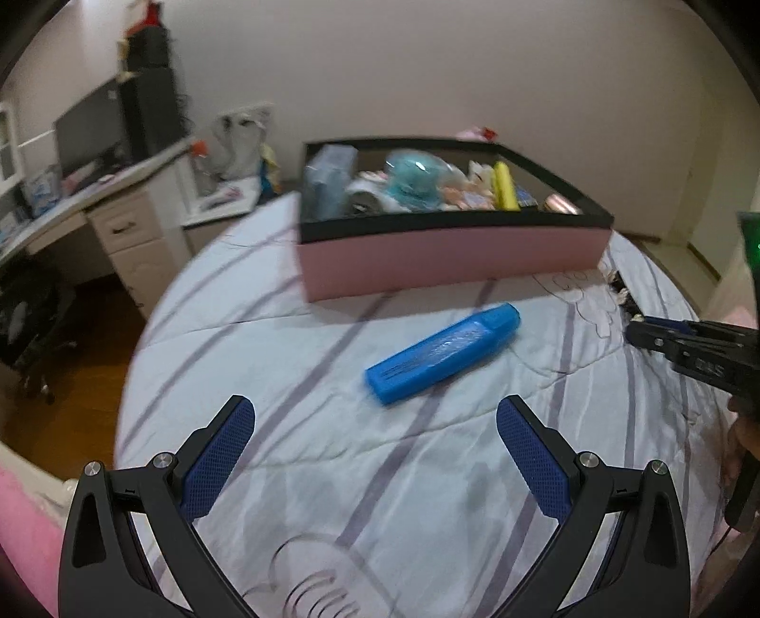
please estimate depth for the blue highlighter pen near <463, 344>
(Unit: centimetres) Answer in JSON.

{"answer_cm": 15.1}

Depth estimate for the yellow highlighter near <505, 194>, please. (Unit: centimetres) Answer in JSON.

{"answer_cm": 22.3}

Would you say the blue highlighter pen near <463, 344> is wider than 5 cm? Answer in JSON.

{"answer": false}

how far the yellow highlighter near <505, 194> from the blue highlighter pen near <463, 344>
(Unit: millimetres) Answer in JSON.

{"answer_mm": 157}

